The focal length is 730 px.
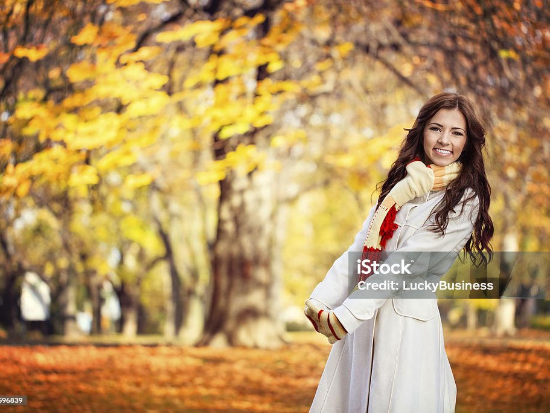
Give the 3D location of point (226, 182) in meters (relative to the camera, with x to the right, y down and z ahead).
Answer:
(-0.79, -0.39, 11.89)

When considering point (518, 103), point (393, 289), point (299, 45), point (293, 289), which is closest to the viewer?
point (393, 289)

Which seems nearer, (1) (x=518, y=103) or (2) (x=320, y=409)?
(2) (x=320, y=409)

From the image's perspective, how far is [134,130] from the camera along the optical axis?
11.7 m

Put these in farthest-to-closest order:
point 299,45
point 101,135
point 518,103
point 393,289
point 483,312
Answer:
point 483,312 → point 299,45 → point 518,103 → point 101,135 → point 393,289

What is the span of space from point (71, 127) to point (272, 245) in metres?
5.42

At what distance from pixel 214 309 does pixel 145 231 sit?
15.1 metres

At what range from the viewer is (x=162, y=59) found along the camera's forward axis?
10899 mm

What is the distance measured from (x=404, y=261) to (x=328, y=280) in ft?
1.12

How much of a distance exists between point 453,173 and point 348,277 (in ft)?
2.00

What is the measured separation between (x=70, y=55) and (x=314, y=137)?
322 inches

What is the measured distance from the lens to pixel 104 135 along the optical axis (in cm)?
789

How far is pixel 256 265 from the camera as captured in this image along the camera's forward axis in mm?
11984

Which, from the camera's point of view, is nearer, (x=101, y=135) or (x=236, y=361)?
(x=101, y=135)

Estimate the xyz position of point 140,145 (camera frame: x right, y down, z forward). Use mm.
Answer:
(-1507, -686, 8255)

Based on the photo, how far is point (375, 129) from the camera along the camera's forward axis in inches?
462

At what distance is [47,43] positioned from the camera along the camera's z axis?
8352 mm

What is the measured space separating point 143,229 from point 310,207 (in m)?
7.34

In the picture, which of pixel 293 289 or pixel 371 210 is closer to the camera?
pixel 371 210

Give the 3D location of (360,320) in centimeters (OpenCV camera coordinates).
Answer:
(32, 43, 276)

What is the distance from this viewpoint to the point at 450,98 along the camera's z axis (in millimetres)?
3042

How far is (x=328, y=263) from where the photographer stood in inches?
1155

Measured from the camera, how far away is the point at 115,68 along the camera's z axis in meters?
8.54
